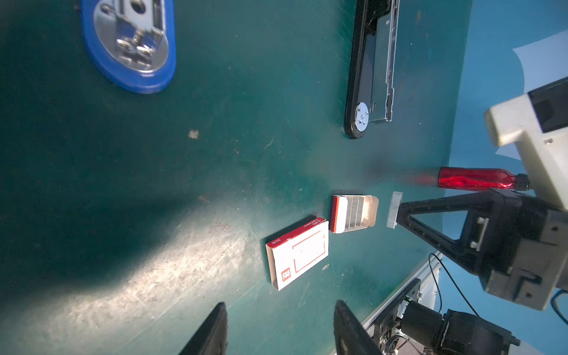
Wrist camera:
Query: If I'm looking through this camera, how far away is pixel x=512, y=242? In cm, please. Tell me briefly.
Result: In camera coordinates, pixel x=512, y=242 has a depth of 14.8 cm.
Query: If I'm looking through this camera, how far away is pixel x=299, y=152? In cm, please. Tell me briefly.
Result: In camera coordinates, pixel x=299, y=152 has a depth of 17.9 cm.
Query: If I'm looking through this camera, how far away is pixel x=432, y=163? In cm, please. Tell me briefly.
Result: In camera coordinates, pixel x=432, y=163 has a depth of 42.2 cm.
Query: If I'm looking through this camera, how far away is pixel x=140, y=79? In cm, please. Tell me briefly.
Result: In camera coordinates, pixel x=140, y=79 has a depth of 9.7 cm.
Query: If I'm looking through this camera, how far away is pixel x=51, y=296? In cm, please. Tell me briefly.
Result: In camera coordinates, pixel x=51, y=296 has a depth of 9.3 cm.
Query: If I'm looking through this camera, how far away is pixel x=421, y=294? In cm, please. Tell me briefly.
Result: In camera coordinates, pixel x=421, y=294 has a depth of 48.7 cm.
